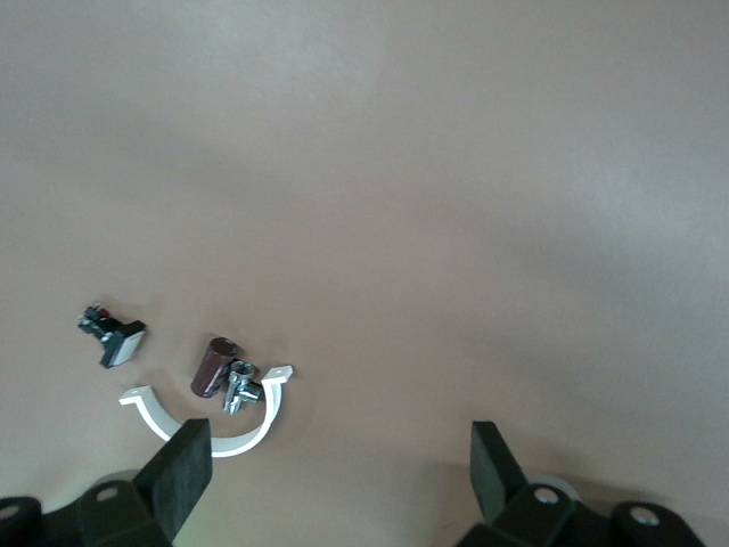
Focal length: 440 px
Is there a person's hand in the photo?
No, there is no person's hand in view.

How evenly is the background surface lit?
It is lit unevenly, with soft brighter patches and faint shadows.

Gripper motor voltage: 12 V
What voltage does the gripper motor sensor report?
The gripper motor voltage is 12 V.

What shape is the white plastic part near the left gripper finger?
A curved, C-shaped arc

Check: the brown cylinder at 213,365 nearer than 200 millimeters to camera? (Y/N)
N

